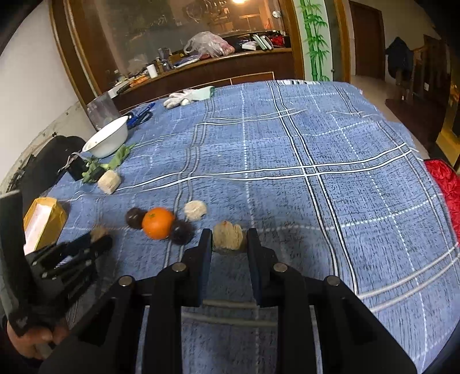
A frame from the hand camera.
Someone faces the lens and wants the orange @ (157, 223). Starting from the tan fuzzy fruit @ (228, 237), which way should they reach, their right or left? Right.
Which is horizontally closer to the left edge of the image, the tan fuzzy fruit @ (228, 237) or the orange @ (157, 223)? The orange.
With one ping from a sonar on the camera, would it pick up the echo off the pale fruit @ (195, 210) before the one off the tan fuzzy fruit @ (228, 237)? No.
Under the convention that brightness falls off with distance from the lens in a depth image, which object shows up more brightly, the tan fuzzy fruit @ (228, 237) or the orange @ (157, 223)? The tan fuzzy fruit.
